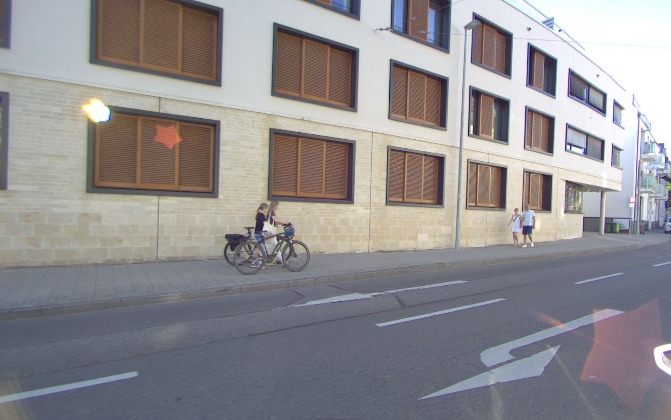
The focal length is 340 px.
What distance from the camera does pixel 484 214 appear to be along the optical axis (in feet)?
51.3

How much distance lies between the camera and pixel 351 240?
11.7m

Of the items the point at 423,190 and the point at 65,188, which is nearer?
the point at 65,188

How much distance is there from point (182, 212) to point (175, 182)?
79 cm

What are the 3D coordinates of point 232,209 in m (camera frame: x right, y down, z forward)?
(-3.00, -0.09, 9.80)

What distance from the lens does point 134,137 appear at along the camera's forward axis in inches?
348

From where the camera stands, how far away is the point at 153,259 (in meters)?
8.93

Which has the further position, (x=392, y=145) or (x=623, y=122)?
(x=623, y=122)

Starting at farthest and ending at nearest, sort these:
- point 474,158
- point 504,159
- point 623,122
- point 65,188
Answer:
point 623,122, point 504,159, point 474,158, point 65,188

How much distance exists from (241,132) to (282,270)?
4.13 meters

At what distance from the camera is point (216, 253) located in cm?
964

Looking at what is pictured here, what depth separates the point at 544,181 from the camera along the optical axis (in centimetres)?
1903

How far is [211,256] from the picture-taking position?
9596 millimetres

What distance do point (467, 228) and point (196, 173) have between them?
11105 mm

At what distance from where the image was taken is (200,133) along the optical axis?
31.5 feet

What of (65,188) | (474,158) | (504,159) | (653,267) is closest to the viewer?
(65,188)

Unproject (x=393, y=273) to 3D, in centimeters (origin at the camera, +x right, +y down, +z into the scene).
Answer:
(144, 152, 894)

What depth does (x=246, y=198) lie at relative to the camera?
9.99 metres

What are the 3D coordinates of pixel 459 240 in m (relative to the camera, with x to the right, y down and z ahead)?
(5.18, 1.15, 14.72)

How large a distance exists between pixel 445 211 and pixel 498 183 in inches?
167

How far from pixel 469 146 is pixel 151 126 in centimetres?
1204

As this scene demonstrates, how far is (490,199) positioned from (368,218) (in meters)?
7.47

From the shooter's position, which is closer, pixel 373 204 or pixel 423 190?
pixel 373 204
